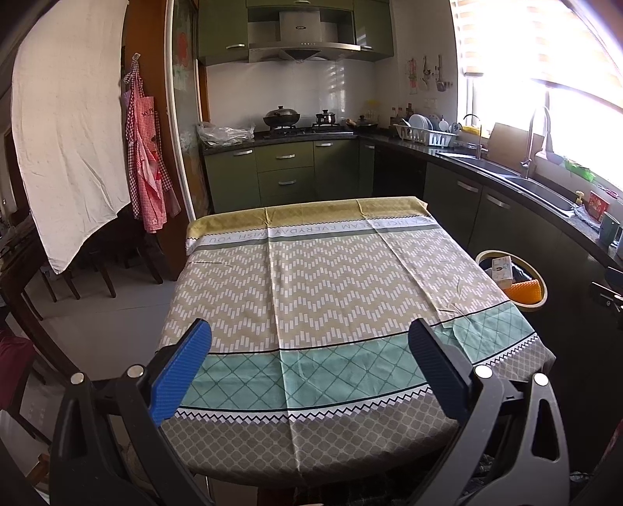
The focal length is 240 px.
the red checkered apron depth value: 108.6 centimeters.
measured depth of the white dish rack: 132.6 centimeters.
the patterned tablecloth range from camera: 25.7 centimeters.
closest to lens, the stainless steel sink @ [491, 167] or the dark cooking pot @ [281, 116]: The stainless steel sink.
